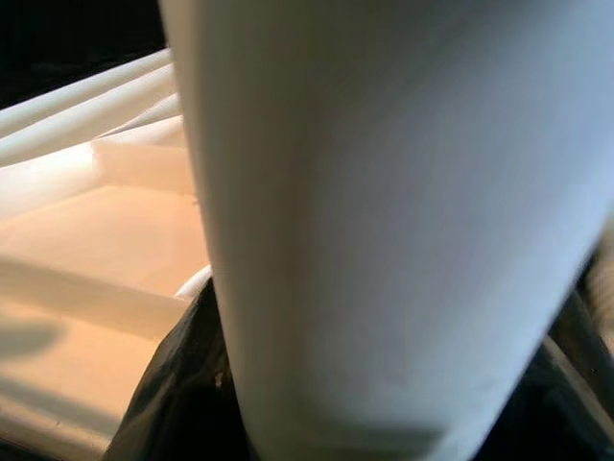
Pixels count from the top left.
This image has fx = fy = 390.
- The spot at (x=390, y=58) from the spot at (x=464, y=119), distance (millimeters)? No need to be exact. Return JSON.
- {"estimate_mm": 11}
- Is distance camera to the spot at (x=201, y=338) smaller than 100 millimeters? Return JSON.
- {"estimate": true}
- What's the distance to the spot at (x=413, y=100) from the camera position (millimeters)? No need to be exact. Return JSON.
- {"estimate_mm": 43}
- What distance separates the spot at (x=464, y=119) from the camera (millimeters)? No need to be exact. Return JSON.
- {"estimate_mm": 44}
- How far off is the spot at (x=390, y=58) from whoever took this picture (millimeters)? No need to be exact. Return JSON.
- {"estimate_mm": 41}
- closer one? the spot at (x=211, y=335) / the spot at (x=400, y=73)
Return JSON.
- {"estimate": "spot at (x=400, y=73)"}
